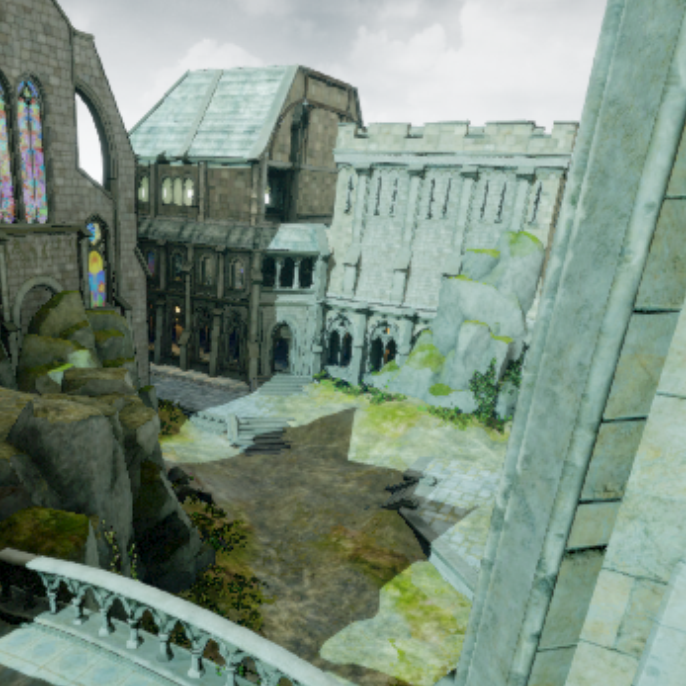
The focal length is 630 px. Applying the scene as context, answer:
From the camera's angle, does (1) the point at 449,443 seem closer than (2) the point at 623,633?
No

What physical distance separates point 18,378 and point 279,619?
1771 centimetres

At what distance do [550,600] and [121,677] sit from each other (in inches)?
357

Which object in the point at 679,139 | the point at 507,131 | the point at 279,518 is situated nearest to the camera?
the point at 679,139

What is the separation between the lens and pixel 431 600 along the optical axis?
23.4m

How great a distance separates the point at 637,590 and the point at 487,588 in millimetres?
755

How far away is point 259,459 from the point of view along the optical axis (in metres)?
34.9

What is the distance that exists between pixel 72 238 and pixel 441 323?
22754 millimetres

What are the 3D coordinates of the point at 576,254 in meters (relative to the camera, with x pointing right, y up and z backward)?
(1.04, 0.37, -3.24)

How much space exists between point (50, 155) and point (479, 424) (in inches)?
1104

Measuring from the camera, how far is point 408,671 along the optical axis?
19632 millimetres

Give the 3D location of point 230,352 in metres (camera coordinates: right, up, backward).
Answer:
(-9.16, -0.90, -50.43)

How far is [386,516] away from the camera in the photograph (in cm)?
2837

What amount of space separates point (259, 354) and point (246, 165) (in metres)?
12.5

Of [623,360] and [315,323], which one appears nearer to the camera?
[623,360]

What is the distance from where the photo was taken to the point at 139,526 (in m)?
20.2

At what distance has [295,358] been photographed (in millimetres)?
46061

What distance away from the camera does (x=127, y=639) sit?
33.3ft

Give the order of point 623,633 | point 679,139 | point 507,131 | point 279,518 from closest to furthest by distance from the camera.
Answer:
point 679,139, point 623,633, point 279,518, point 507,131

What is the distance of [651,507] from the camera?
3249mm

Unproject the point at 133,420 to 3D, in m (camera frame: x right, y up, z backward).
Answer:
(-7.13, -2.59, -20.55)

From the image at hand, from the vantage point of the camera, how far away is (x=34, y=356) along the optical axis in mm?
29690

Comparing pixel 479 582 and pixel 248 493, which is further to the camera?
pixel 248 493
